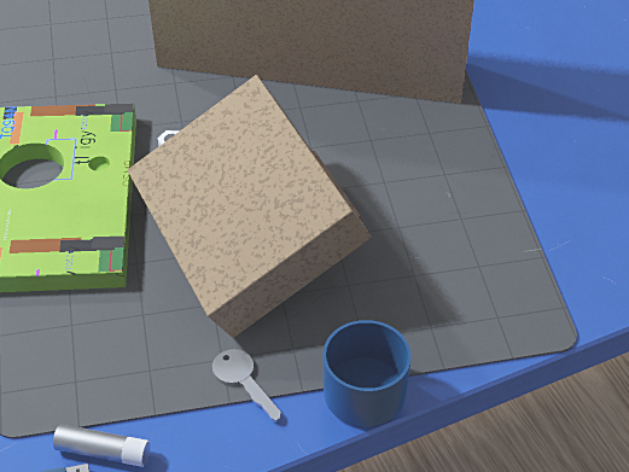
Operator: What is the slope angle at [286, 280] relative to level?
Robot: 90 deg
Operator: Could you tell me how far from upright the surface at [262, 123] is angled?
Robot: 64 deg
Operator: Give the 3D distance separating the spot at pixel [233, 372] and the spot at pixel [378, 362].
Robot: 8.3cm
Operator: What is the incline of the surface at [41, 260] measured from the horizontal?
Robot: 0 deg
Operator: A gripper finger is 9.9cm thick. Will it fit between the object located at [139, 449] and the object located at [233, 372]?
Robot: no
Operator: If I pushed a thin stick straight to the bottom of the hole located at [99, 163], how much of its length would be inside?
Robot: 0.6cm
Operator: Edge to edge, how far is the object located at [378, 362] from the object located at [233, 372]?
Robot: 2.6cm
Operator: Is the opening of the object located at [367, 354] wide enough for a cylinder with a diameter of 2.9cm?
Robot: yes
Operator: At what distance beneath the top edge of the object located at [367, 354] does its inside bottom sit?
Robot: 3.2cm
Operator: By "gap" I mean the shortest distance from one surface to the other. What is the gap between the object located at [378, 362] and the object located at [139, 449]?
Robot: 9.9cm
